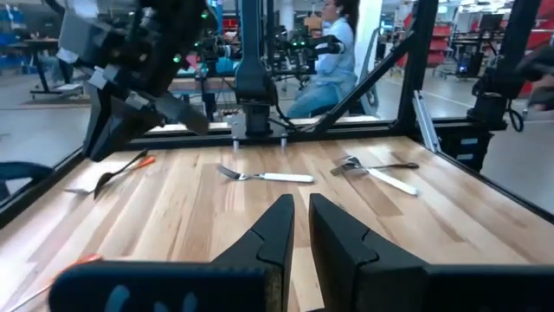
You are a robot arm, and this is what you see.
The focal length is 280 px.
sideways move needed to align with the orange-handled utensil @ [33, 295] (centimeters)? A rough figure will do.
Left by 25 cm.
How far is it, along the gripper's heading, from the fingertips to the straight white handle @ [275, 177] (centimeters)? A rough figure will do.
About 36 cm.
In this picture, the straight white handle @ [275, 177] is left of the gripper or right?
Left.
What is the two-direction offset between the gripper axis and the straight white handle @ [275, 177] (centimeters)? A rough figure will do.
Left by 2 cm, down by 14 cm.
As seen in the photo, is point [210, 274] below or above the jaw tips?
Below.
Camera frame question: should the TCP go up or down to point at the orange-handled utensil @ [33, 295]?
Down.
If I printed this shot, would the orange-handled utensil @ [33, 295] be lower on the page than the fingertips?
Yes.
